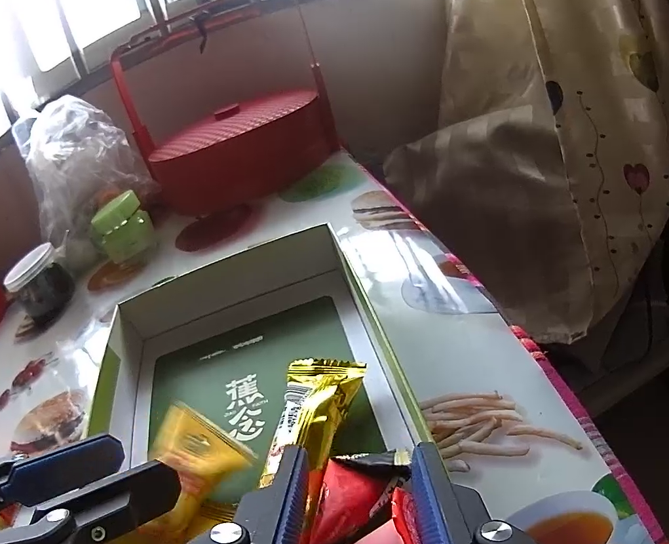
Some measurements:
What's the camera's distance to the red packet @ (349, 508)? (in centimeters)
About 10.7 cm from the camera.

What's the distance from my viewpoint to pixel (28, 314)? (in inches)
About 13.8 in.

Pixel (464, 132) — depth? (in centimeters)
Looks like 52.4 cm.

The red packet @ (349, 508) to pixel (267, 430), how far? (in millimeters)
About 77 mm.

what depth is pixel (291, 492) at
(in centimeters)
Roughly 8.7 cm from the viewpoint.

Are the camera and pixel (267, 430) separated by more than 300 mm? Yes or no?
No

